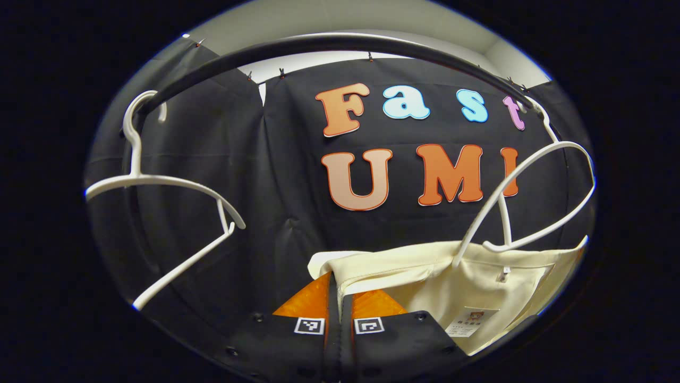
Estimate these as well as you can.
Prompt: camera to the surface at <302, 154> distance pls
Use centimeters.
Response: About 83.1 centimeters

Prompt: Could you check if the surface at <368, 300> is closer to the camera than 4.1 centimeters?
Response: No

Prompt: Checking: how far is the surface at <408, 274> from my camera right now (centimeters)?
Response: About 12.0 centimeters

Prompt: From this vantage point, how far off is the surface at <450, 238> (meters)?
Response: About 0.704 meters

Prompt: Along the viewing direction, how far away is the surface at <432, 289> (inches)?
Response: About 5.6 inches

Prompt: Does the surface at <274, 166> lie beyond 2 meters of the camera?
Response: No

